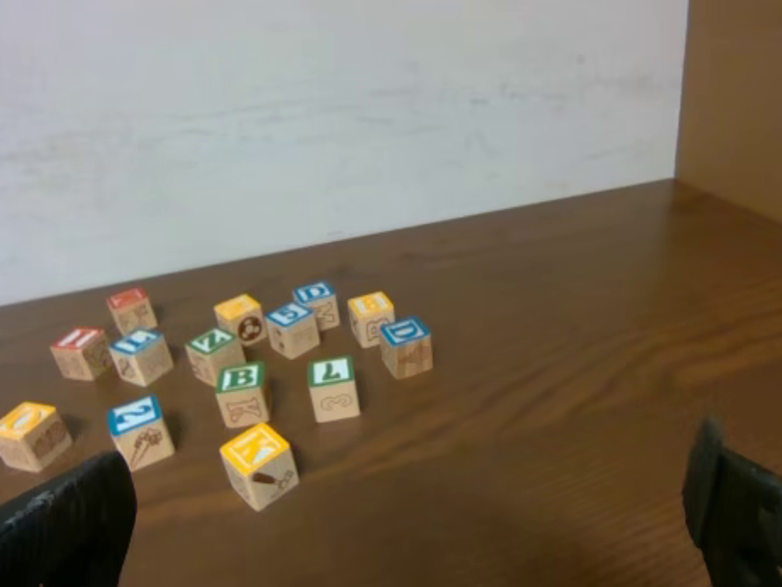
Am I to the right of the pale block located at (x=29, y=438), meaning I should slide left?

Yes

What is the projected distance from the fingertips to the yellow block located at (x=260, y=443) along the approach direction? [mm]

177

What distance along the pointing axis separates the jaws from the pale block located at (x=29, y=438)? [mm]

199

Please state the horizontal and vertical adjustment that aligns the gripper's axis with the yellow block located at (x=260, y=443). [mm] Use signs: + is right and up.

-82, -130

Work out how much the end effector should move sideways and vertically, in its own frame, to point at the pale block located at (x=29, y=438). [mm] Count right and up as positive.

-232, -145

